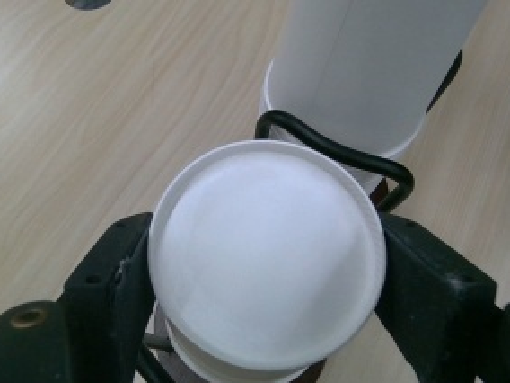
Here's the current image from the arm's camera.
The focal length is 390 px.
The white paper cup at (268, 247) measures 49 millimetres across.
